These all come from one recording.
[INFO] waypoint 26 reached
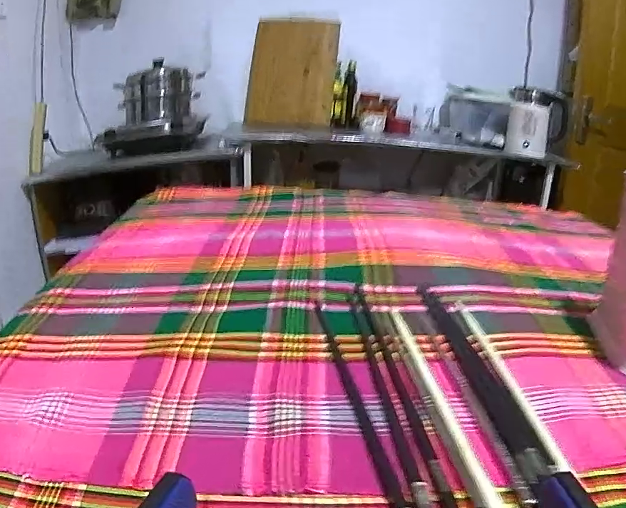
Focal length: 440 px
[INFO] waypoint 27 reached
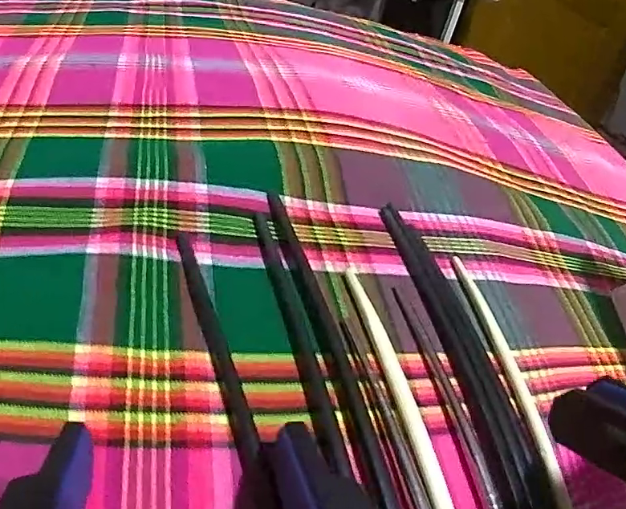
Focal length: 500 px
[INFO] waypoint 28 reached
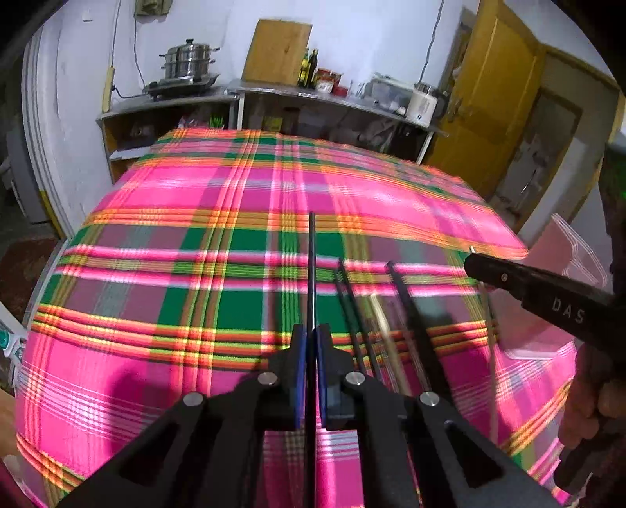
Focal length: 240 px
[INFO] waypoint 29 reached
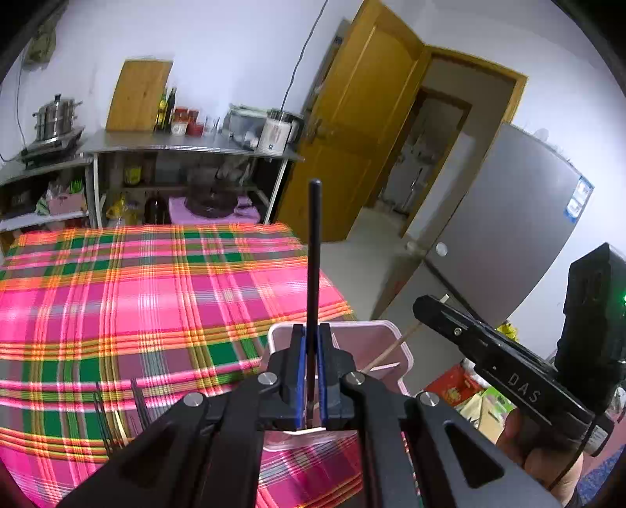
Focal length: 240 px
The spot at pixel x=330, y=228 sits 1983 millimeters from the camera.
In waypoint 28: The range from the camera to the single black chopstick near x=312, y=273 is 151 millimeters.
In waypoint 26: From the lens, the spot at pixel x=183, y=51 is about 1552 millimeters away.
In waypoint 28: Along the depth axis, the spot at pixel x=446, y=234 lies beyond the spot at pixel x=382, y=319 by 112 millimeters.
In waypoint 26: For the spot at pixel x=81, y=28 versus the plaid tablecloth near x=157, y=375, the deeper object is the spot at pixel x=81, y=28.
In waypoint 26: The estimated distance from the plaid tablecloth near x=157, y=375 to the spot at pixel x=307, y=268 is 179 millimeters.
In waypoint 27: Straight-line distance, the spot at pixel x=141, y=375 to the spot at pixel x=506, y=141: 314 millimeters.
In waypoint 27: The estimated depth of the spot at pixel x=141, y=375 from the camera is 129 millimeters.
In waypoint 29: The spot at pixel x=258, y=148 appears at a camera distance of 1134 millimeters.
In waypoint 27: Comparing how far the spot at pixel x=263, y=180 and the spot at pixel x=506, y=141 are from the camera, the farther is the spot at pixel x=506, y=141.
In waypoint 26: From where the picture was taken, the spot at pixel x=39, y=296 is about 356 millimeters away.
